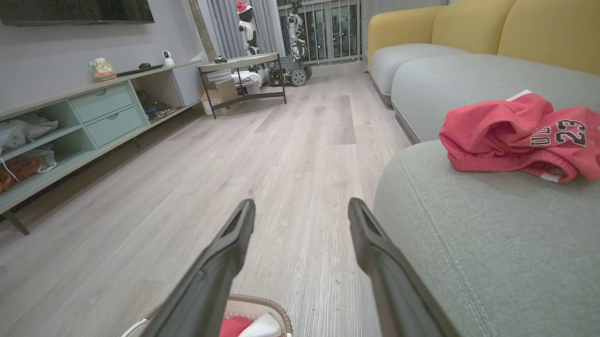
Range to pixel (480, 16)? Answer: 1.556 m or so.
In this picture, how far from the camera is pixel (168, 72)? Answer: It's about 2.021 m away.
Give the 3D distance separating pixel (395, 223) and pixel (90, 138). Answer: About 1.699 m apart.
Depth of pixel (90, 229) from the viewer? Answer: Pixel (90, 229) sits about 1.011 m away.
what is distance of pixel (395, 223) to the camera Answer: The depth is 0.390 m.
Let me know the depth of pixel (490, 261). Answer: Estimated at 0.242 m.
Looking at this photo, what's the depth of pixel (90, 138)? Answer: The depth is 1.345 m.
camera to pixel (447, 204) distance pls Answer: Pixel (447, 204) sits about 0.326 m away.
